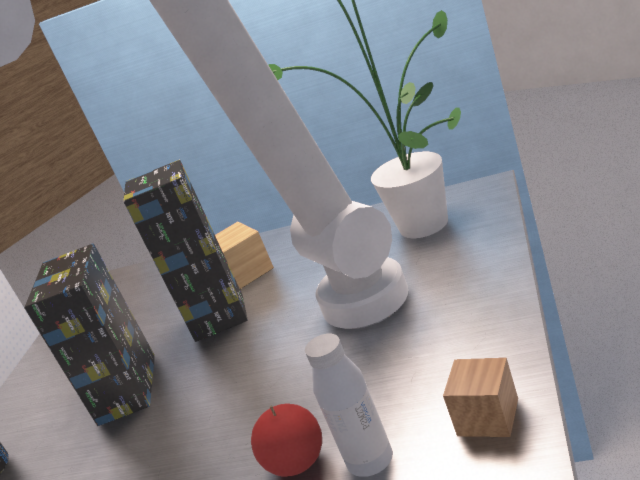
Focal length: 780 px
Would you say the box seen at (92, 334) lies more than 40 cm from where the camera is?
Yes
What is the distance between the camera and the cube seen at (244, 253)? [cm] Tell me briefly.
Roughly 103.9 cm.
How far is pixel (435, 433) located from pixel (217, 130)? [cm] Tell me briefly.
~85.7 cm
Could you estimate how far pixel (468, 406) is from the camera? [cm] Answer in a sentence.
I'd estimate 65.4 cm.
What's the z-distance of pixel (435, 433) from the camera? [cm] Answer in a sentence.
That's 69.0 cm.
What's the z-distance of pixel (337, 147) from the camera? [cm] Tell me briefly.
139.4 cm.
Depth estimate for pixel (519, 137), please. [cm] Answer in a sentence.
It's 323.2 cm away.
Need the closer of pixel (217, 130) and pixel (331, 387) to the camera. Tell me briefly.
Pixel (331, 387), I think.
